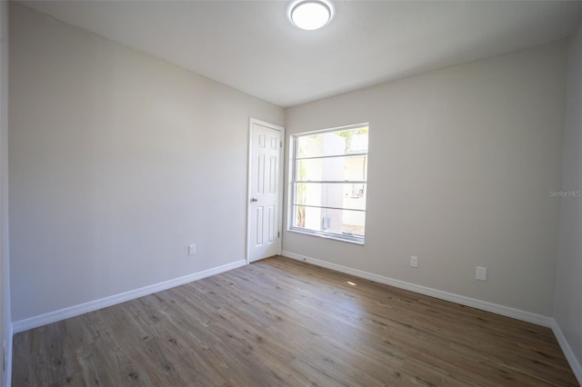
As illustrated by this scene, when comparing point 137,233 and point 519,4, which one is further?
point 137,233

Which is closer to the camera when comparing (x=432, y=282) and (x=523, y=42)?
(x=523, y=42)

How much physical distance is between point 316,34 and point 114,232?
2696mm

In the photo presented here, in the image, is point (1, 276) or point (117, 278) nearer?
point (1, 276)

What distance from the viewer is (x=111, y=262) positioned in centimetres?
240

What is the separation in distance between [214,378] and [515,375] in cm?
201

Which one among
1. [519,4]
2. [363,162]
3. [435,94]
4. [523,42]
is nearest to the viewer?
[519,4]

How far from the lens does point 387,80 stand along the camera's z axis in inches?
119

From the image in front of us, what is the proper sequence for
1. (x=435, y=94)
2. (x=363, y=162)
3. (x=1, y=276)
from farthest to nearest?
(x=363, y=162), (x=435, y=94), (x=1, y=276)

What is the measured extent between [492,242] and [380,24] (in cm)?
233

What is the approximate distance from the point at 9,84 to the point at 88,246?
1426 millimetres

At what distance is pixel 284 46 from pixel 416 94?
65.2 inches

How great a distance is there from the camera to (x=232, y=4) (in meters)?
1.85

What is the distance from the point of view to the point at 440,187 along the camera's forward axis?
2.72 meters

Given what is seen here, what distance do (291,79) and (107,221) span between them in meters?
2.59

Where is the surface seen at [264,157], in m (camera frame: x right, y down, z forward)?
(-0.44, -0.58, 3.93)

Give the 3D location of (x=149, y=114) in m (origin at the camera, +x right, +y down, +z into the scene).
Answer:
(-1.54, -0.86, 2.63)

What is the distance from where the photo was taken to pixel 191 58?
2.65 meters

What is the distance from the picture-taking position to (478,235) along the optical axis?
8.21ft

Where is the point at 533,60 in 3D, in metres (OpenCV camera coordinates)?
(2.25, -1.24, 2.25)

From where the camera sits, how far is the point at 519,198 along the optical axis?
2.31 metres

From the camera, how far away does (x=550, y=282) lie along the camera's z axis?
2.18 meters

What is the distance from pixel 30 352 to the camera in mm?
1733
